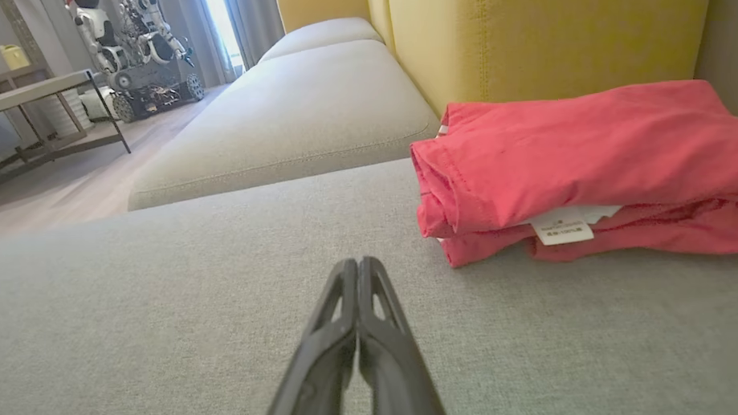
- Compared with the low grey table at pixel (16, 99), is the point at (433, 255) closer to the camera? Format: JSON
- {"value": true}
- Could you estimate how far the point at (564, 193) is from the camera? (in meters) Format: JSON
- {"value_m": 0.202}
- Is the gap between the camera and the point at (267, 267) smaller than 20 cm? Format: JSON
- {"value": false}
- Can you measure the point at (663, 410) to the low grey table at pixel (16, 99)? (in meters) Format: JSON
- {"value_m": 2.420}
